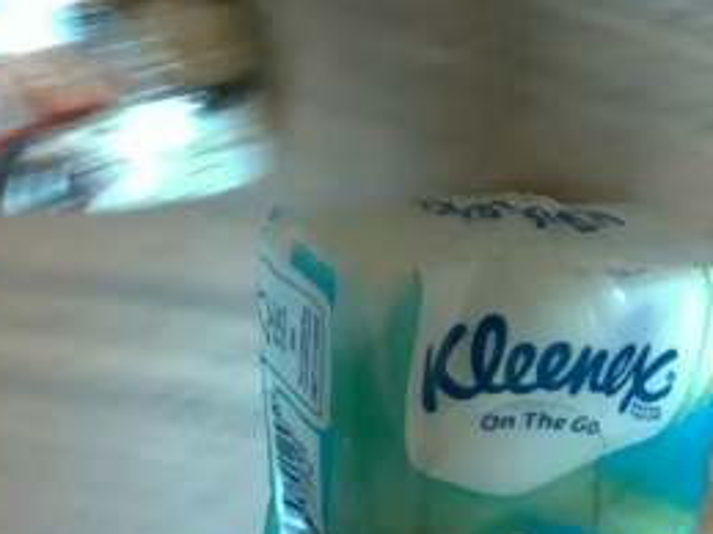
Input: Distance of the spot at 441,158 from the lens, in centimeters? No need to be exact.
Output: around 15 cm
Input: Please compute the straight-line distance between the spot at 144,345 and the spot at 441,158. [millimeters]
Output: around 67 mm
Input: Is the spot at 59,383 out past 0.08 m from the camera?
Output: yes
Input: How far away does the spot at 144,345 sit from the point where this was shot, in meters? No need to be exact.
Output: around 0.17 m
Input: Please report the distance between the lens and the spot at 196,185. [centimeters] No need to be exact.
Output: around 14 cm
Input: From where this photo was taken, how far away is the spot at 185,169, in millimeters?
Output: around 142 mm
